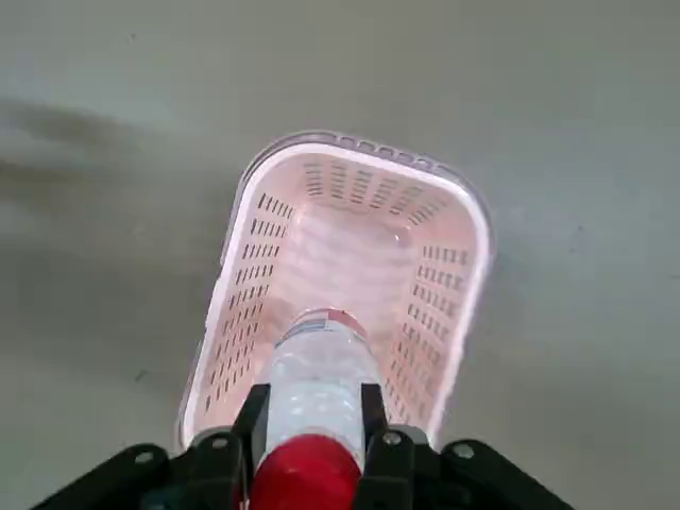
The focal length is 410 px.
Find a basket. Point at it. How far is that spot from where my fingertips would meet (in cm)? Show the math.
Where the fingertips would meet: pixel (318, 401), depth ≈ 15.6 cm
Basket: pixel (372, 231), depth ≈ 47.7 cm
Forward = object depth − fingertip depth = 47.7 − 15.6 = 32.1 cm
Right of the fingertips ≈ 4.4 cm
Down from the fingertips ≈ -8.4 cm
Straight-line distance = √(forward² + right² + down²) = √(32.1² + 4.4² + (-8.4)²) = 33.5 cm
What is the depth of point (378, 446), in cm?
10.4
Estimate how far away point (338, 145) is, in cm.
30.6
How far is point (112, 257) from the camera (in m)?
0.482
